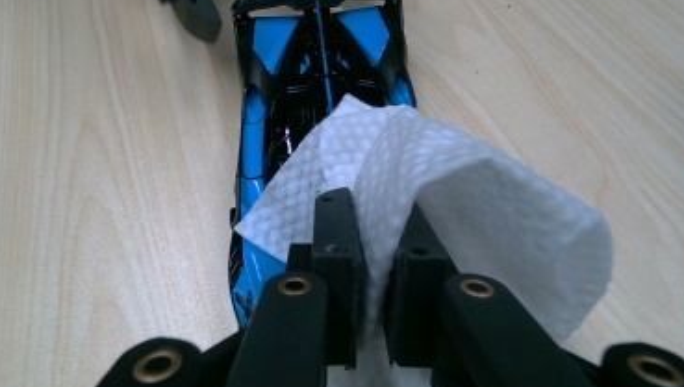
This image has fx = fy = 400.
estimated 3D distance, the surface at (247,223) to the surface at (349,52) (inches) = 3.4
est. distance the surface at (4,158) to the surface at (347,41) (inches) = 5.8
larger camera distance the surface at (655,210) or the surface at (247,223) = surface at (655,210)
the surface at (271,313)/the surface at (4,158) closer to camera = surface at (271,313)
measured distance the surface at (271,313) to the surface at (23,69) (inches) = 8.1
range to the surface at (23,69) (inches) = 7.3
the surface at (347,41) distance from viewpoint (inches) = 6.2
